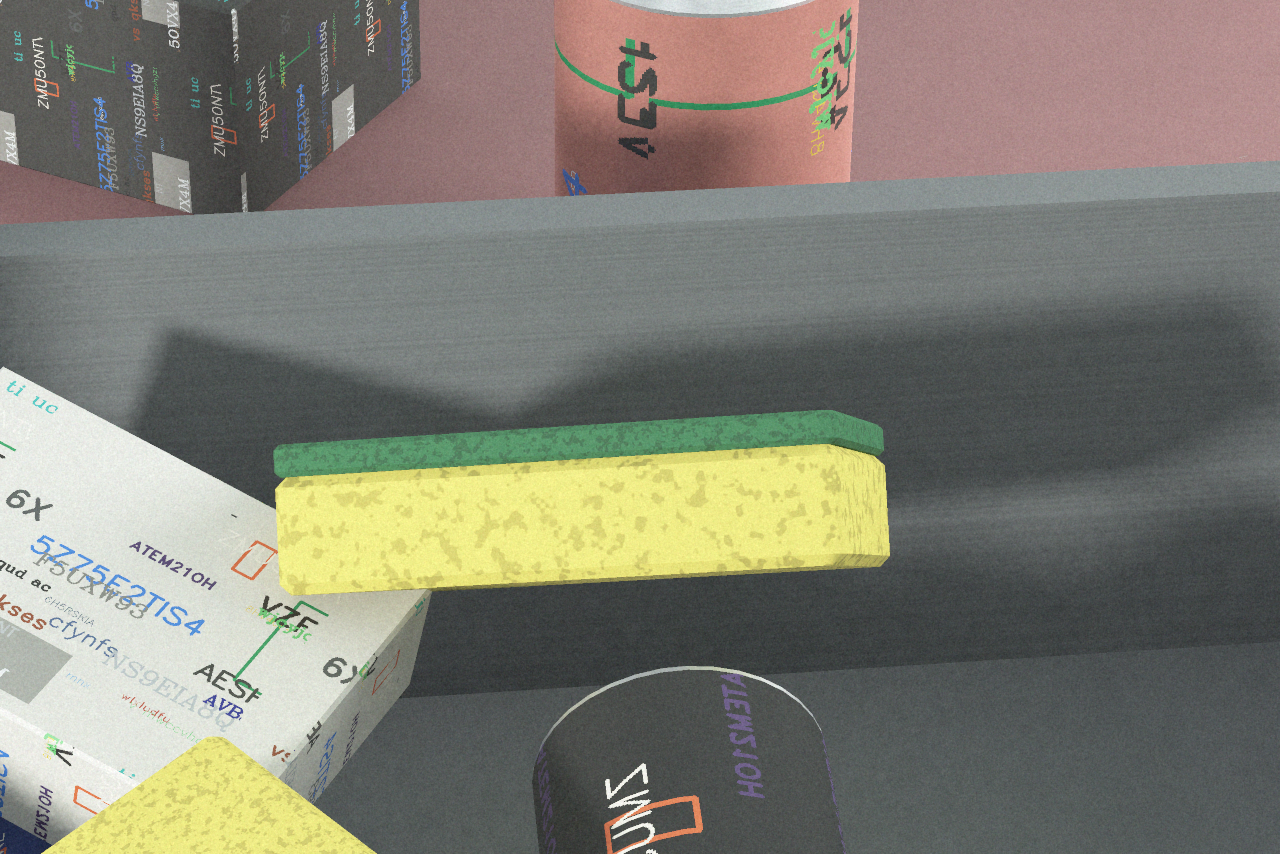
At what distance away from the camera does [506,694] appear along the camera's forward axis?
796mm

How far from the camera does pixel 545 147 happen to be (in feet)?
3.307

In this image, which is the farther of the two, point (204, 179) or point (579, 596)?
point (204, 179)

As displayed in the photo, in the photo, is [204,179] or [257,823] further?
[204,179]

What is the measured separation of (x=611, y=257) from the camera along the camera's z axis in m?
0.739

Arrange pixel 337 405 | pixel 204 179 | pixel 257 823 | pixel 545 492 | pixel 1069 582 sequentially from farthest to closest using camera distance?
pixel 204 179
pixel 1069 582
pixel 337 405
pixel 545 492
pixel 257 823

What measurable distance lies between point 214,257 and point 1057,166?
343 mm

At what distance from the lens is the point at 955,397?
2.520 ft

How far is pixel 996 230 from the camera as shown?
746mm

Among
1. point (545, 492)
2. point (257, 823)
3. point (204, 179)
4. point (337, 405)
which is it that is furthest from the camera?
point (204, 179)

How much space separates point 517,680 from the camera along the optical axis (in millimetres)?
795

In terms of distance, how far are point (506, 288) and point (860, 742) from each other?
13.0cm

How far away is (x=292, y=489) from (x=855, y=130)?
1.287 ft

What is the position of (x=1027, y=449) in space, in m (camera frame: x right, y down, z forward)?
(0.083, 0.005, 0.778)

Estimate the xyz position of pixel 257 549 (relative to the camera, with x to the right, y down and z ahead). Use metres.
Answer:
(-0.071, 0.023, 0.672)

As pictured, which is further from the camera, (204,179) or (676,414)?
(204,179)

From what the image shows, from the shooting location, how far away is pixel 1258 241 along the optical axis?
75.6cm

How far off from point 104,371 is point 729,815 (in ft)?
0.648

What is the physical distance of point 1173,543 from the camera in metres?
0.796

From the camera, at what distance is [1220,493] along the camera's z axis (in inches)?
31.12

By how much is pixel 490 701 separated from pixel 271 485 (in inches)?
2.90

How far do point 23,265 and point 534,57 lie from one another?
350 mm

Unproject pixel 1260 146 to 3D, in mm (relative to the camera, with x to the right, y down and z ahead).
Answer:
(173, -78, 1013)
